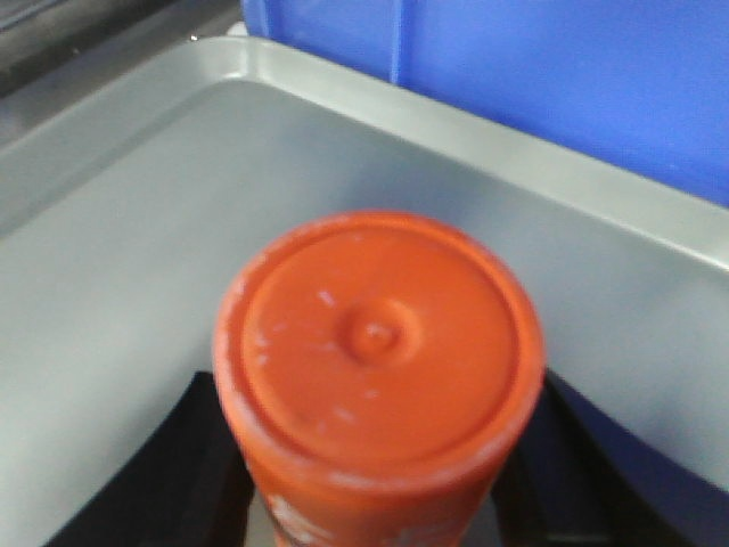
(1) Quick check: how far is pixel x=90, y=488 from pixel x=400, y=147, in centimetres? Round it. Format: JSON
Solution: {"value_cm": 17}
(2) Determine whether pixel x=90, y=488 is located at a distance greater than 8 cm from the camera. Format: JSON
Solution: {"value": true}
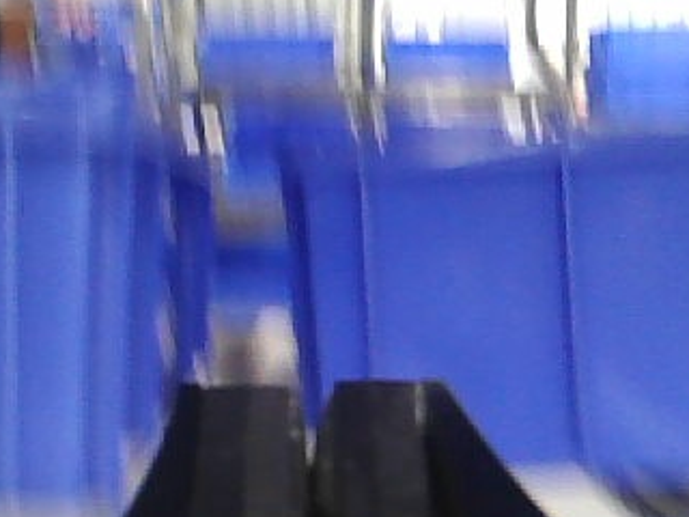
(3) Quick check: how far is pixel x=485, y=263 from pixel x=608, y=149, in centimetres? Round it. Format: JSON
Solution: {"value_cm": 8}
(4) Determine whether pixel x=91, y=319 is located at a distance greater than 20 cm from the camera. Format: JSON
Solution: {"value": true}
